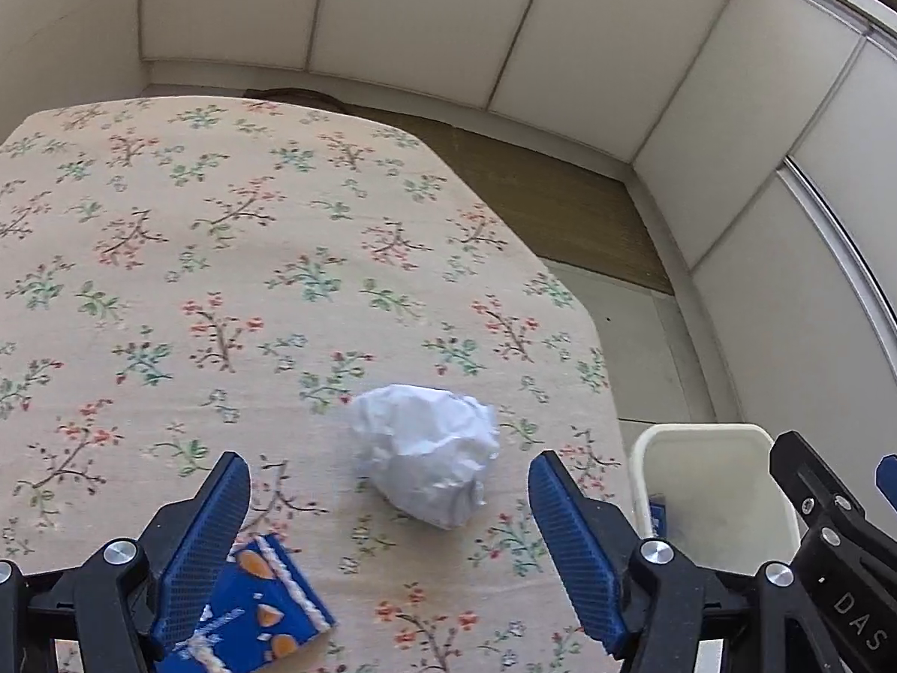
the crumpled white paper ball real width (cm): 6.9
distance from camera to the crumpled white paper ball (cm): 20.6
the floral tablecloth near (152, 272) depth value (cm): 28.8
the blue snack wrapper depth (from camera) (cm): 17.8
